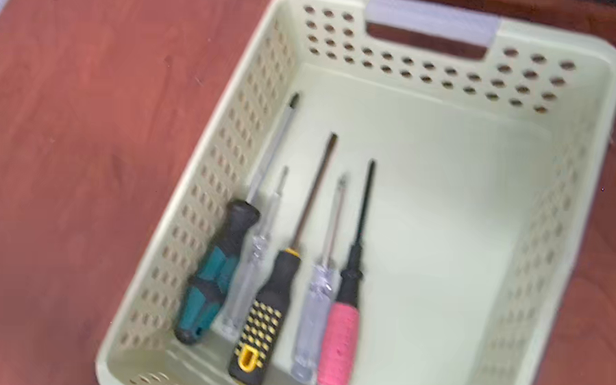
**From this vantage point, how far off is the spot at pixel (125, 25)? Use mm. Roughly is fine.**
468

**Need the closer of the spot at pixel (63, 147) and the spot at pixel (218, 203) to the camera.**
spot at pixel (218, 203)

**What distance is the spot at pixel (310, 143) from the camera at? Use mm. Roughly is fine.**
388

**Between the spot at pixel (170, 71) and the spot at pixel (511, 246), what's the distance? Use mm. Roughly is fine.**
319

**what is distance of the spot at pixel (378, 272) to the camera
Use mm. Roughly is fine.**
352

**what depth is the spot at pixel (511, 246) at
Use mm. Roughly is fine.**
349

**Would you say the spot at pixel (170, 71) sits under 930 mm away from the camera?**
Yep.

